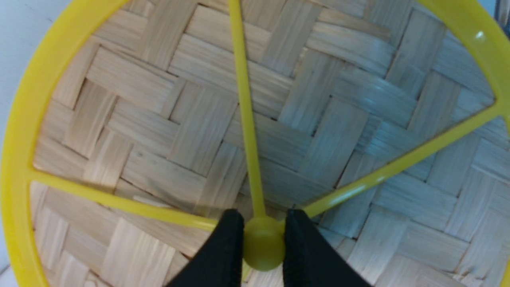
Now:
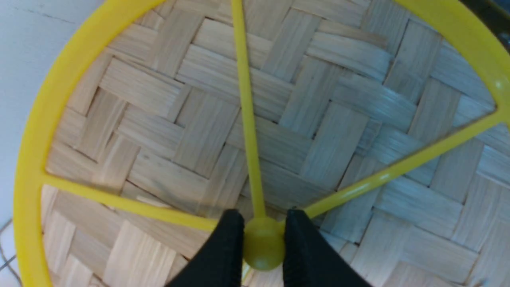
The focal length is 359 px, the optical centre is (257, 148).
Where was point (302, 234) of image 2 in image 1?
on the gripper
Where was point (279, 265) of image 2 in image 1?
on the gripper
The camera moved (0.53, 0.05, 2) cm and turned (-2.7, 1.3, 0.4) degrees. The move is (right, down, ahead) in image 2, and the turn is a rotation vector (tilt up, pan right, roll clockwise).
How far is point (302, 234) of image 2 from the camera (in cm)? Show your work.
In image 1: it moves with the camera, so can't triangulate
Depth ≈ 9.7 cm
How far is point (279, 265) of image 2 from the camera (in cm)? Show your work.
In image 1: it moves with the camera, so can't triangulate
Depth ≈ 11.5 cm
